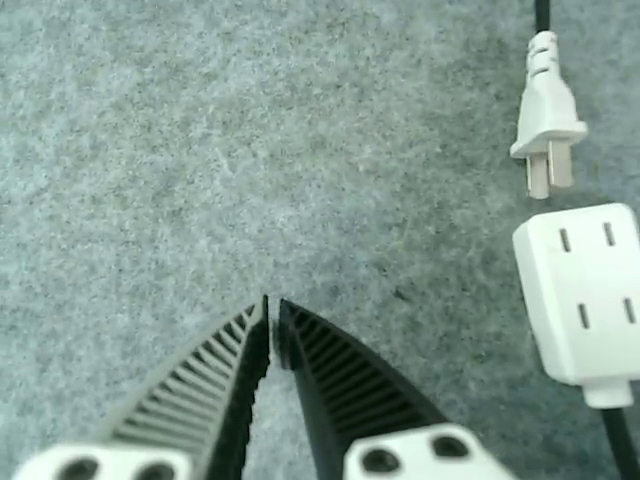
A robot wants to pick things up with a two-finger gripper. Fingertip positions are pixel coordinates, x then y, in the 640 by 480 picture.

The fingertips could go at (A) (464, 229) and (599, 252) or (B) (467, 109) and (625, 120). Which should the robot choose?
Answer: B

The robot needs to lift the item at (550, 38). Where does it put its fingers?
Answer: [[483, 110], [608, 122]]

